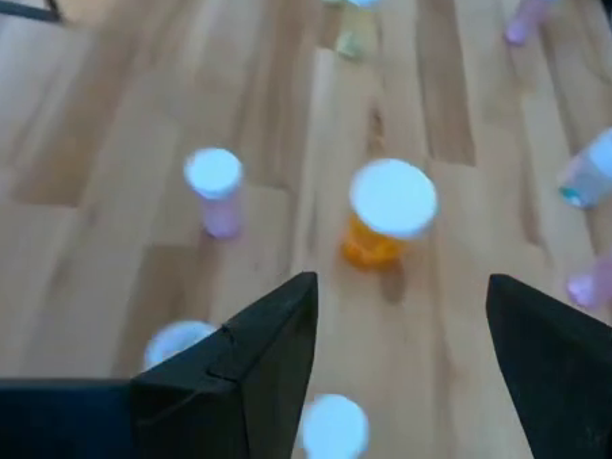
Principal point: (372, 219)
Q: Please determine the vector pointing from the gripper's fingertips to the small pink bottle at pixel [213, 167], with components in cm along the camera axes (x right, y down, z forward).
A: [-9.1, -4.5, 11.4]
